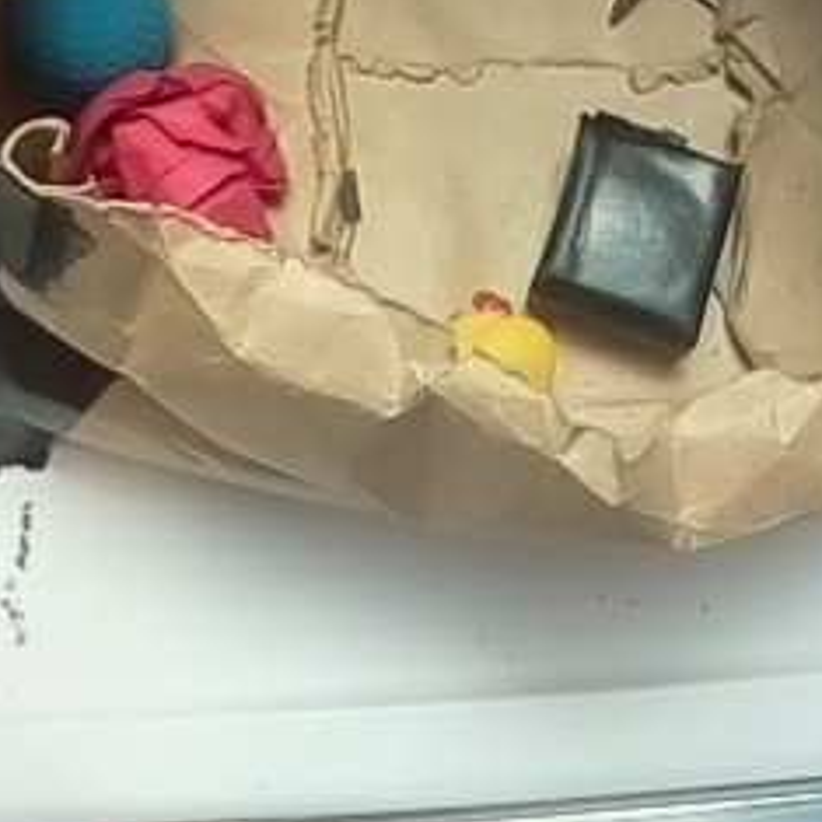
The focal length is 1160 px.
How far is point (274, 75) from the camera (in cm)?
30.5
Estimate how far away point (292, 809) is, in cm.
29.1
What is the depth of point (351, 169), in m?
0.303
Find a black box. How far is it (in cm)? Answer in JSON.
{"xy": [645, 232], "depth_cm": 27.5}
